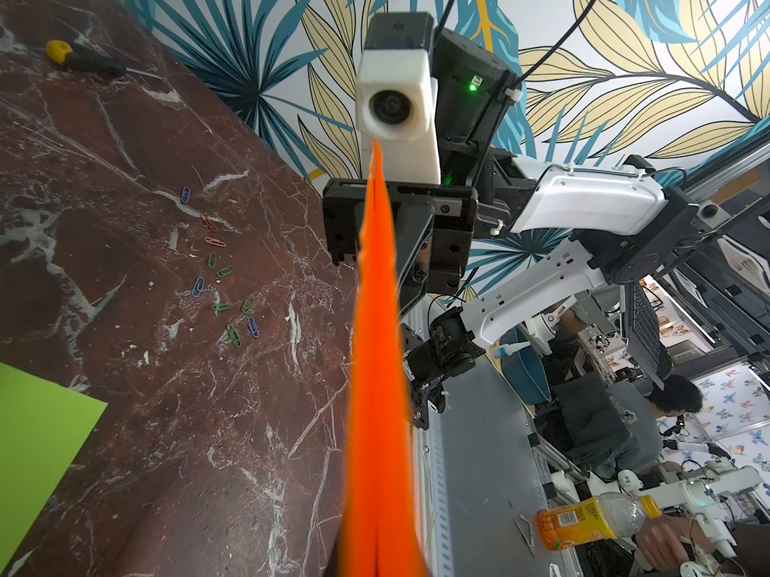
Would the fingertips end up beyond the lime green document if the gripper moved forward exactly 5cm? no
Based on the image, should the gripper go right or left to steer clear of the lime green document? right
